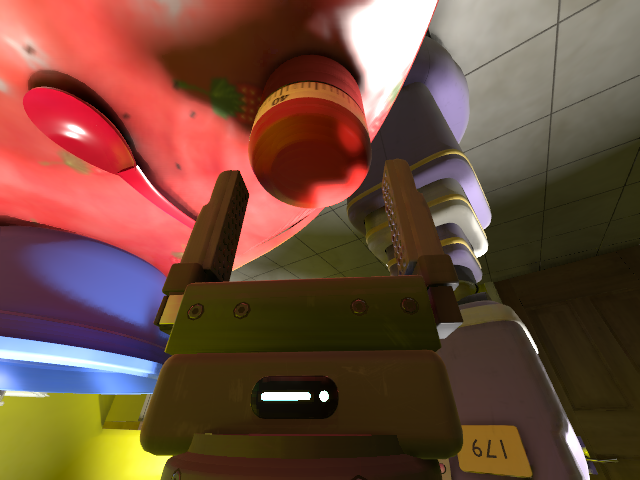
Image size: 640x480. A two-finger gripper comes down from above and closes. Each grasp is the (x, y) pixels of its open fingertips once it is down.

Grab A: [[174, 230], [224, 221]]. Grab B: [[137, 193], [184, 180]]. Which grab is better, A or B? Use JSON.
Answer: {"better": "B", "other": "slips"}

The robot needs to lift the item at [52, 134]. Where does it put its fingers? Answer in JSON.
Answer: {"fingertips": [[43, 139], [156, 123]]}

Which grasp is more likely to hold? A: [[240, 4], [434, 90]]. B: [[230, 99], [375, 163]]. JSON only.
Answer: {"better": "B", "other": "slips"}

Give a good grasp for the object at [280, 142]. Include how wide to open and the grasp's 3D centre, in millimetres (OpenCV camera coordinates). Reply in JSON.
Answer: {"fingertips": [[235, 129], [386, 139]], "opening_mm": 83, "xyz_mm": [-4, -58, 138]}

